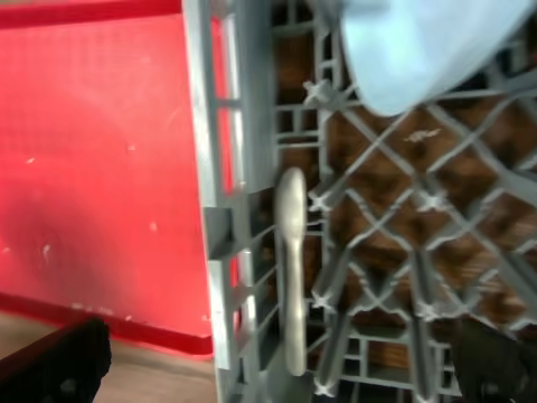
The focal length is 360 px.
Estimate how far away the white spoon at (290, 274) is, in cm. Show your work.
True span ≈ 15.6 cm
Opposite edges: (290, 168), (290, 372)
Span in the image = 372 − 168 = 204 px
Distance from the camera = focal length × true span ÷ span in the image = 360 × 15.6 ÷ 204 = 27.5 cm
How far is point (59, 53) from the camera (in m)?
0.320
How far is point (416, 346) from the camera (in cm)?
22.7
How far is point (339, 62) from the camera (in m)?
0.234
